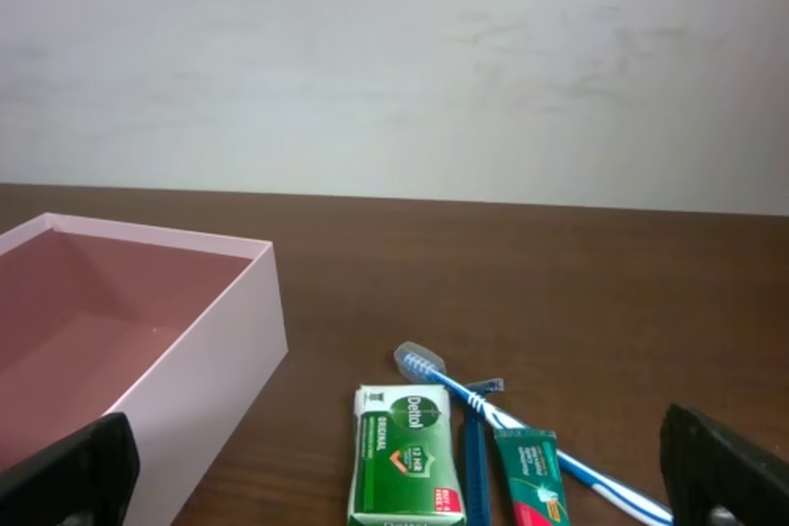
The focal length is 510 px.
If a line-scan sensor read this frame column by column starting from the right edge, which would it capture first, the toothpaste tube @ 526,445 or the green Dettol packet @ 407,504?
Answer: the toothpaste tube
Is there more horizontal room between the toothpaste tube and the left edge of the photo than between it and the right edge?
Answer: yes
